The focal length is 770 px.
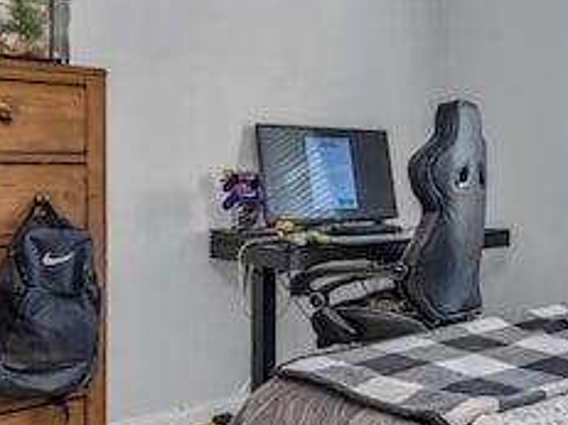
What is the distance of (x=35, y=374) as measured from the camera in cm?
216

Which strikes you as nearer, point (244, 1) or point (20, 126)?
point (20, 126)

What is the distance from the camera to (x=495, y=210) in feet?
11.4

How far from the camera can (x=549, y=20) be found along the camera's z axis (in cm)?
317

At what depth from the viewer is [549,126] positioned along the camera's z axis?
3.20 meters

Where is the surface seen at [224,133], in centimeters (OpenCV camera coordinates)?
(-21, -31, 313)

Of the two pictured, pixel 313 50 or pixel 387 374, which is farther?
pixel 313 50

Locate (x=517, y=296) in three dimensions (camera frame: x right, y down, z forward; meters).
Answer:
(1.06, 0.38, 3.39)

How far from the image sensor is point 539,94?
127 inches

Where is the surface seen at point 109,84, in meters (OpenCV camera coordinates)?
(-0.59, -0.45, 2.87)

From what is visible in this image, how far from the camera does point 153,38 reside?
294 centimetres

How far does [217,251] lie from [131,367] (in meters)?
0.50

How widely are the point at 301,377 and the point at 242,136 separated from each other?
1636 millimetres

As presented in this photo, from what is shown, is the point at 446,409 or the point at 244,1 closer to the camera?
the point at 446,409

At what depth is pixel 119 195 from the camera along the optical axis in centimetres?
292

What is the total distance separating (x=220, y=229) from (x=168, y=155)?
0.34 m

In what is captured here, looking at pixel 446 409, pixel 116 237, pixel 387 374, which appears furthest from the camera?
pixel 116 237

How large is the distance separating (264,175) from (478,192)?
3.21 feet

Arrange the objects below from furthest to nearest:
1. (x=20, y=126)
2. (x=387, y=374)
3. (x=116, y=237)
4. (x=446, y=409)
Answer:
(x=116, y=237), (x=20, y=126), (x=387, y=374), (x=446, y=409)

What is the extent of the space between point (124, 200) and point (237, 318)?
26.3 inches

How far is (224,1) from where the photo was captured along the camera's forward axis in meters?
3.11

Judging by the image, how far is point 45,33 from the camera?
2.66m

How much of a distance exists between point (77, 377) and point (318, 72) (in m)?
1.71
